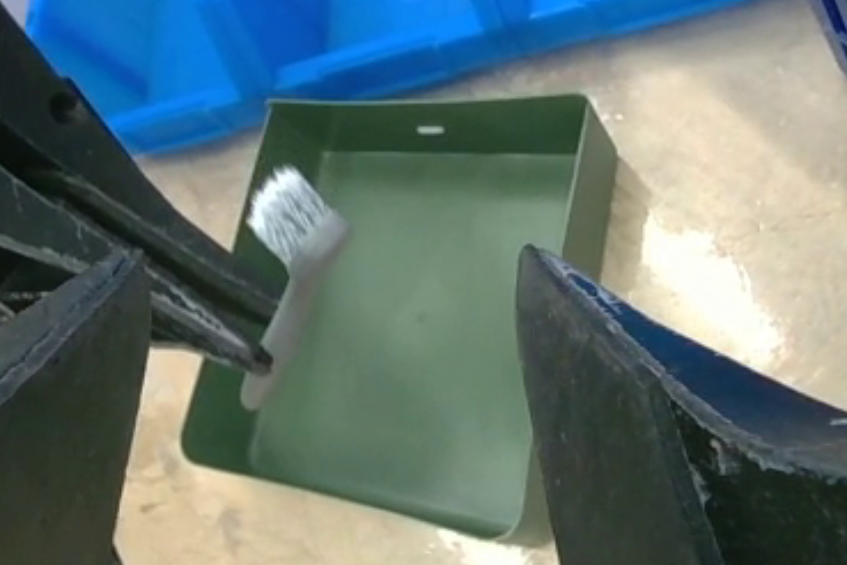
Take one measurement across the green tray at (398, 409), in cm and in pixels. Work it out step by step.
True span ≈ 20.6 cm
Edges: (352, 499), (454, 105)
Span in pixels = sqrt((454 - 352)^2 + (499 - 105)^2) = 407 px
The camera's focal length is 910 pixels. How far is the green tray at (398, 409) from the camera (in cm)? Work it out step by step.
Distance from the camera = focal length * true span / span in pixels = 910 * 20.6 / 407 = 46.1 cm
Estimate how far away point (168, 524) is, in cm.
50.8
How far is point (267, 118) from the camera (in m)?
0.511
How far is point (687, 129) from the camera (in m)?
0.447
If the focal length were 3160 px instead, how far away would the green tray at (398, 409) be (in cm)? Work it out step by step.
Distance from the camera = focal length * true span / span in pixels = 3160 * 20.6 / 407 = 159.9 cm
